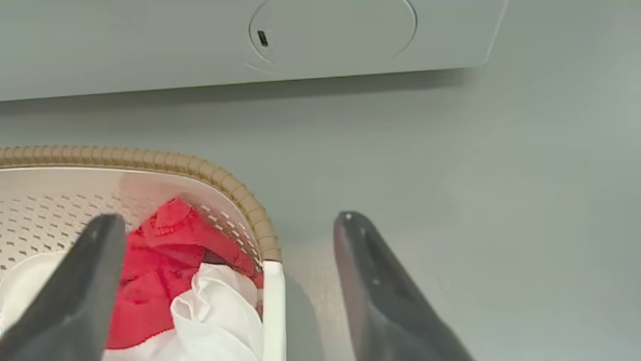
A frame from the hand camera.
The z-distance from the camera to pixel 483,163 is 38.5 cm.
In this image, pixel 145,137 is behind pixel 138,10 by roughly 11.4 cm.
Pixel 242,216 sits 25.4 cm from the camera.
The camera sees pixel 587,147 at a depth of 38.5 cm.
Pixel 468,237 is at a depth of 36.8 cm.
The depth of pixel 217,94 is 42.0 cm.
The direct distance between pixel 242,216 and pixel 217,94 works out to 19.3 cm.
